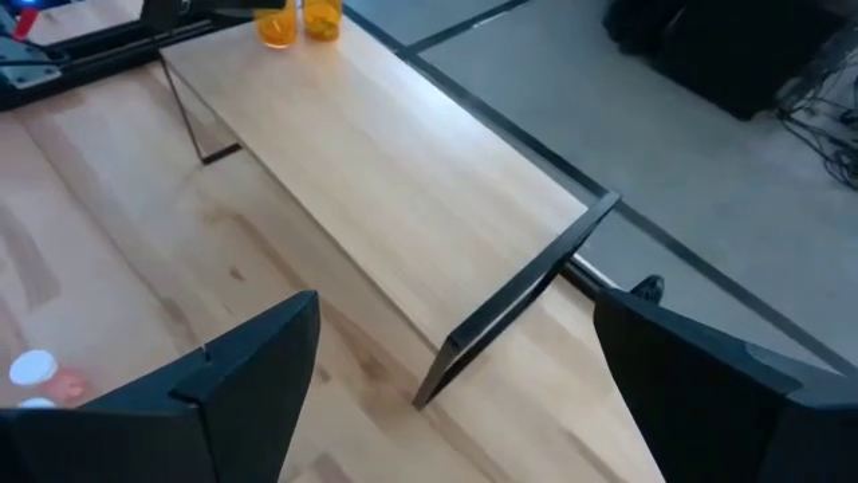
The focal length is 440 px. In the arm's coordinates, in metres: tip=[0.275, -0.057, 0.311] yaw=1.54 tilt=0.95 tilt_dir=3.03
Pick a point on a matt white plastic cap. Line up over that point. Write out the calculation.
Matt white plastic cap: pixel (34, 366)
Going straight down, the gripper lands at: (395, 463)
Offset right in the image ≈ -0.278 m
Offset up in the image ≈ 0.051 m
Image right, in the arm's axes = (cos(yaw), sin(yaw)) = (cos(1.54), sin(1.54)) = (0.031, 1.000)
Image up, in the arm's axes = (-sin(yaw), cos(yaw)) = (-1.000, 0.031)
Move = offset right × image right + offset up × image up = -0.278 × (0.031, 1.000) + 0.051 × (-1.000, 0.031) = (-0.060, -0.276) m
Target = tip + move = (0.275, -0.057) + (-0.060, -0.276) = (0.215, -0.333) m
Distance to move = √((-0.060)² + (-0.276)²) = 0.282 m
Lined up before moving (within 0.02 m)? 0.282 ≥ 0.02, so no
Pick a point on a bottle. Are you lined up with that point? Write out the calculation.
Bottle: pixel (275, 20)
Going straight down, the gripper lands at: (395, 463)
Offset right in the image ≈ -0.138 m
Offset up in the image ≈ 0.345 m
Image right, in the arm's axes = (cos(yaw), sin(yaw)) = (cos(1.54), sin(1.54)) = (0.031, 1.000)
Image up, in the arm's axes = (-sin(yaw), cos(yaw)) = (-1.000, 0.031)
Move = offset right × image right + offset up × image up = -0.138 × (0.031, 1.000) + 0.345 × (-1.000, 0.031) = (-0.349, -0.127) m
Target = tip + move = (0.275, -0.057) + (-0.349, -0.127) = (-0.074, -0.184) m
Distance to move = √((-0.349)² + (-0.127)²) = 0.371 m
Lined up (within 0.02 m)? 0.371 ≥ 0.02, so no
